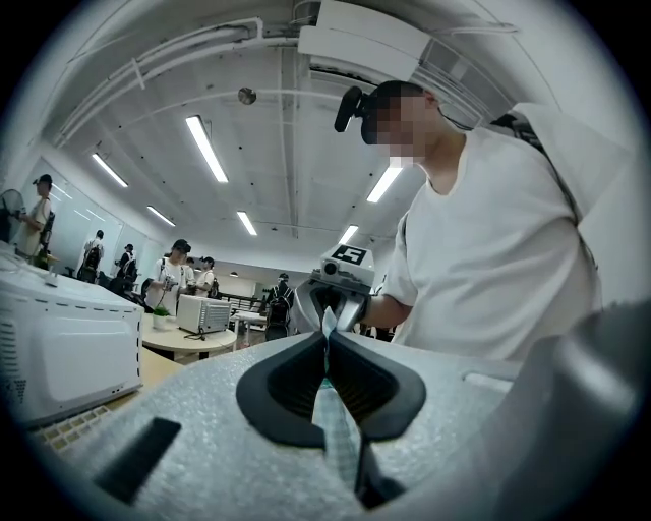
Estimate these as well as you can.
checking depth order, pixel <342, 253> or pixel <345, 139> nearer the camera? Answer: In this photo, of pixel <342, 253> and pixel <345, 139>, the one closer to the camera is pixel <342, 253>.
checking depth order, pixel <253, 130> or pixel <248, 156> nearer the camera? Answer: In this photo, of pixel <253, 130> and pixel <248, 156>, the one closer to the camera is pixel <253, 130>.
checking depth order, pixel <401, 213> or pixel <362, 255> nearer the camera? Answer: In this photo, of pixel <401, 213> and pixel <362, 255>, the one closer to the camera is pixel <362, 255>.
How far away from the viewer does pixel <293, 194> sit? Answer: From the viewpoint of this photo, pixel <293, 194> is 3.43 metres away.
